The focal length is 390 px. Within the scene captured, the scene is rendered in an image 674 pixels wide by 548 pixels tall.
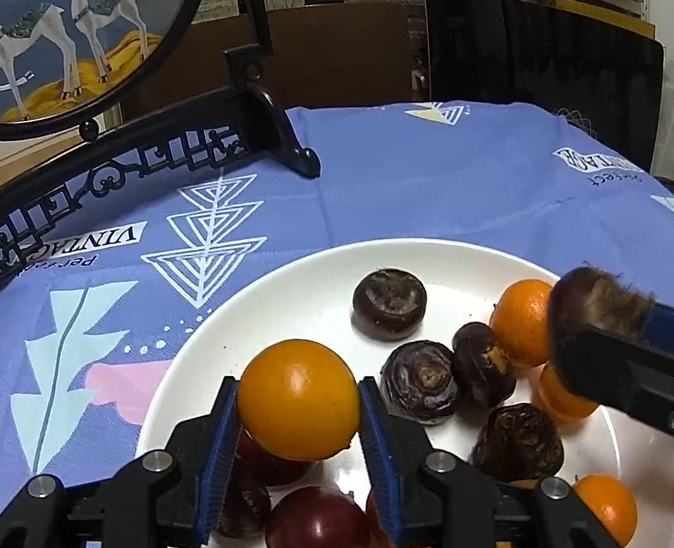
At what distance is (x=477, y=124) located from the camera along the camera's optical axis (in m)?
0.48

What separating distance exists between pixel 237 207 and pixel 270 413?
28.1 cm

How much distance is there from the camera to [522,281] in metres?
0.19

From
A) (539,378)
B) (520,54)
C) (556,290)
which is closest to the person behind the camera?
(556,290)

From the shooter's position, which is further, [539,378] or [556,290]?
[539,378]

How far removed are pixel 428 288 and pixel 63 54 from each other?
0.35 m

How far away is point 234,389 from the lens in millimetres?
108

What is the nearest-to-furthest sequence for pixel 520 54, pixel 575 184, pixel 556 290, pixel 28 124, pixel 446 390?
pixel 556 290, pixel 446 390, pixel 28 124, pixel 575 184, pixel 520 54

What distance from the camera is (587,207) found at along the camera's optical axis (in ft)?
1.04

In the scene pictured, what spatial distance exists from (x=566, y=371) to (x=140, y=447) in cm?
15.9

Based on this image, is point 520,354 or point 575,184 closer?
point 520,354

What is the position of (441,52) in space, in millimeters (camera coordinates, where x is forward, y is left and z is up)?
(916, -298, 601)

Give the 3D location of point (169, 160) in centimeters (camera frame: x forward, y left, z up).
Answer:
(35.4, 16.6, 11.6)

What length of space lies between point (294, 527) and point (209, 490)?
0.194 feet

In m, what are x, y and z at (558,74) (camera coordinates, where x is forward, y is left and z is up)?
(0.934, -0.687, 0.606)

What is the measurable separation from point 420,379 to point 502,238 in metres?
0.17

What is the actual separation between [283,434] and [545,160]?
16.44 inches

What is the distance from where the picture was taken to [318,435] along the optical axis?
0.326ft

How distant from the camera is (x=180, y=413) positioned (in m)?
0.16

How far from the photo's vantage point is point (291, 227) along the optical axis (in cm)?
31.9

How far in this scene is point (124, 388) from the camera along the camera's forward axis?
0.20 m

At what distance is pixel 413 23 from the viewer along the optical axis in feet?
3.00

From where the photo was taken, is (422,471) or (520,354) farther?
(520,354)
